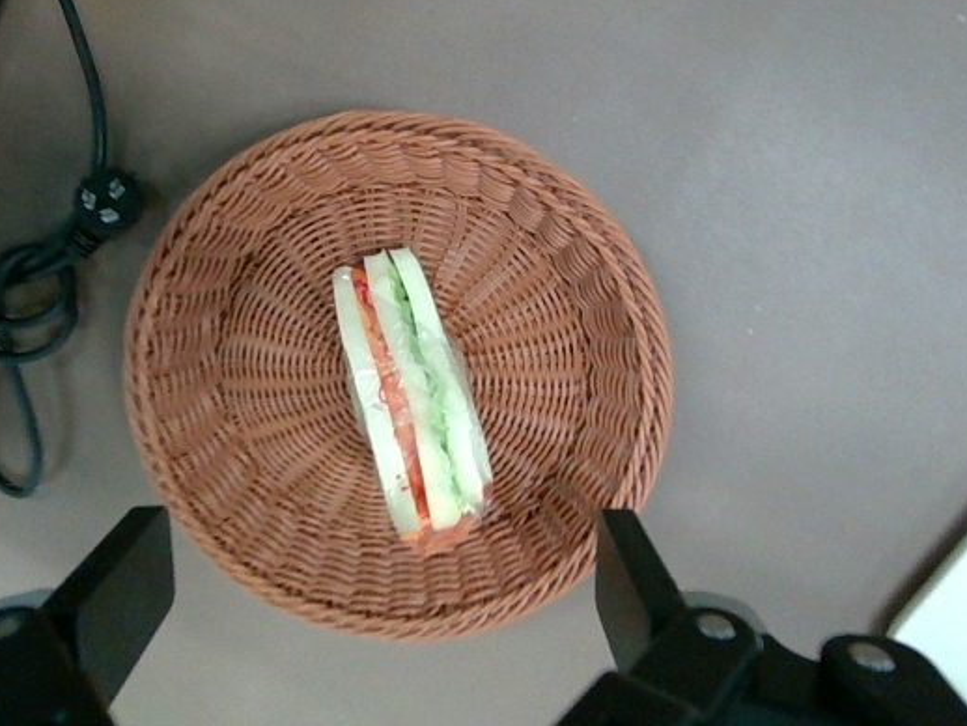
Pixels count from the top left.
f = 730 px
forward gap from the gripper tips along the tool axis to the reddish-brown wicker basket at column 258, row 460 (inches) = 10.5
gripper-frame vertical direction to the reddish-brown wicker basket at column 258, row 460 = down
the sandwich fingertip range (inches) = 7.1
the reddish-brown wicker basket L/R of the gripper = left
